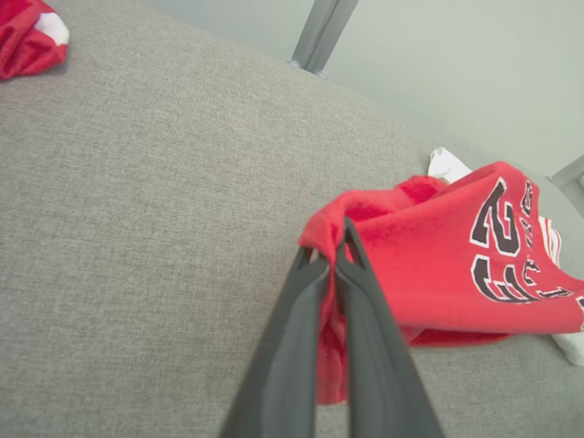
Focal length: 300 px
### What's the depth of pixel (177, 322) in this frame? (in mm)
~158mm

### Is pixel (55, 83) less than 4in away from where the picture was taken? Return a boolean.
false

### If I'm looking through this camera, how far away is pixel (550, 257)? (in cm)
~30.7cm

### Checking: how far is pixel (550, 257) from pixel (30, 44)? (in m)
~0.504m

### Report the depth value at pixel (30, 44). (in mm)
~194mm

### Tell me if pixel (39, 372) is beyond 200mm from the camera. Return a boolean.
false

